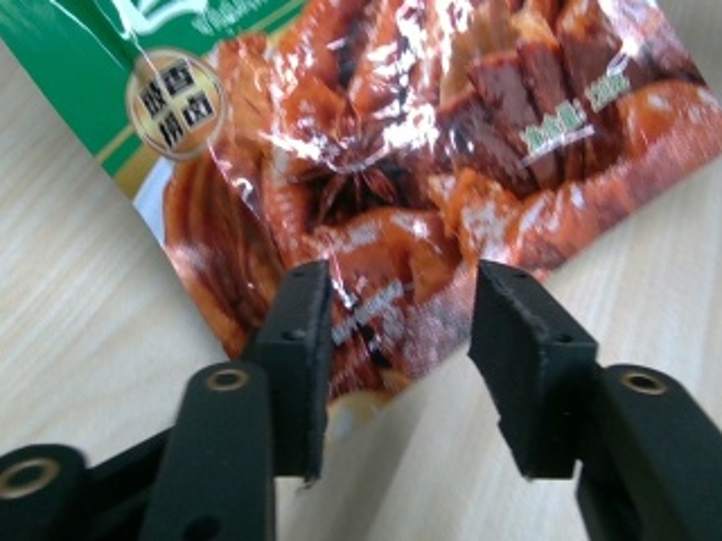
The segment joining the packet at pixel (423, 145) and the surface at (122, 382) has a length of 10.4 cm.
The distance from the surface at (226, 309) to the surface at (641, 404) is 9.8 cm.
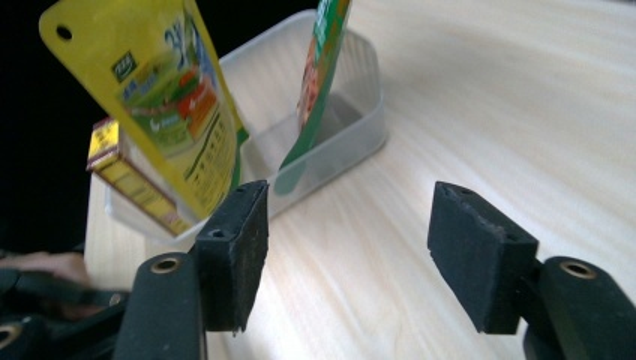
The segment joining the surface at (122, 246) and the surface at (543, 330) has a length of 38.9 cm.
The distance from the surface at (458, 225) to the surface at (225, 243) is 5.9 cm.
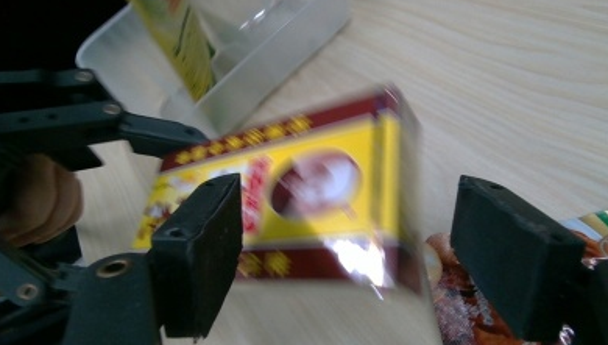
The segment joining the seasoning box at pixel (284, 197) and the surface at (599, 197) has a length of 17.5 cm.
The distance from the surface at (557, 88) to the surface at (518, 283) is 20.3 cm.
